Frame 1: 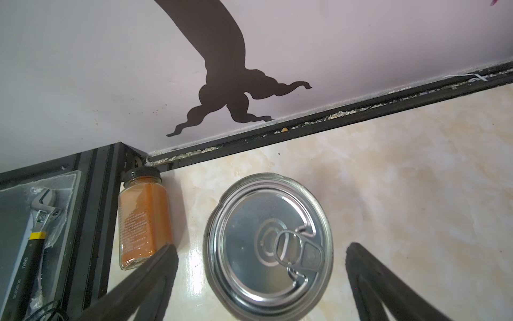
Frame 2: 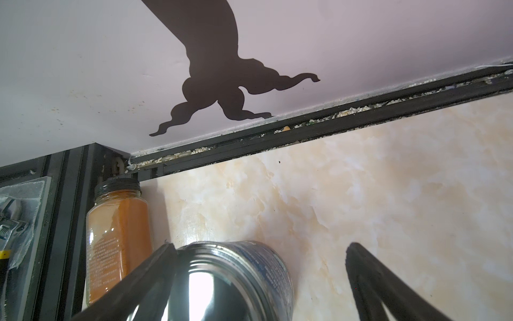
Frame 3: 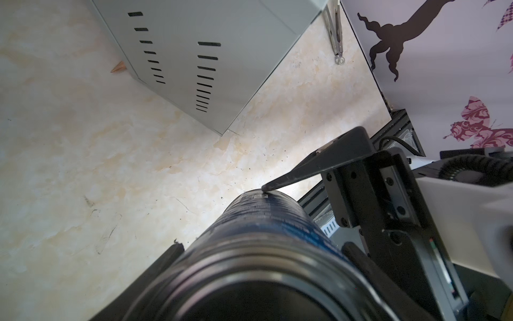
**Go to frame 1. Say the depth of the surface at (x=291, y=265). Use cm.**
Somewhere near 11.0 cm.

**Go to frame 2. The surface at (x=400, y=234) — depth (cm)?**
Around 18.4 cm.

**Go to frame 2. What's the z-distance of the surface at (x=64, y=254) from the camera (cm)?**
Looks like 21.4 cm.

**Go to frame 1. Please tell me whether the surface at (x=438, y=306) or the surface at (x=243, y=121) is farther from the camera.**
I'd go with the surface at (x=243, y=121).

